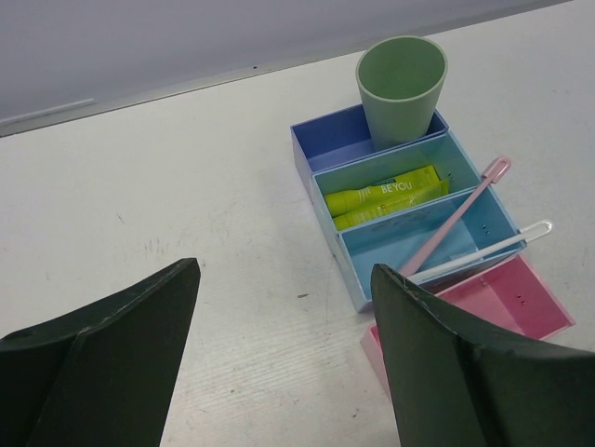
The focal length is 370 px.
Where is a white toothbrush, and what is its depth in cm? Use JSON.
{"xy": [540, 228], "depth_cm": 33.9}
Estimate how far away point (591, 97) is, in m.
0.512
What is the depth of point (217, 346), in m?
0.396
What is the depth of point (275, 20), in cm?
54.8
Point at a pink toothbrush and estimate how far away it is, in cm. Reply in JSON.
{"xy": [498, 167], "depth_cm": 36.5}
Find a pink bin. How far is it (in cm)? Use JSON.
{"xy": [507, 295], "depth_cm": 38.3}
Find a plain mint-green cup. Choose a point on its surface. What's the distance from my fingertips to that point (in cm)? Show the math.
Where the fingertips would meet: at (283, 269), depth ≈ 14.9 cm
Plain mint-green cup: at (402, 72), depth ≈ 39.9 cm
Ahead = object depth - fingertip depth = 39.9 - 14.9 = 25.0 cm
Right of the fingertips ≈ 12.2 cm
Down from the fingertips ≈ -18.8 cm
Straight-line distance = √(ahead² + right² + down²) = √(25.0² + 12.2² + (-18.8)²) = 33.6 cm
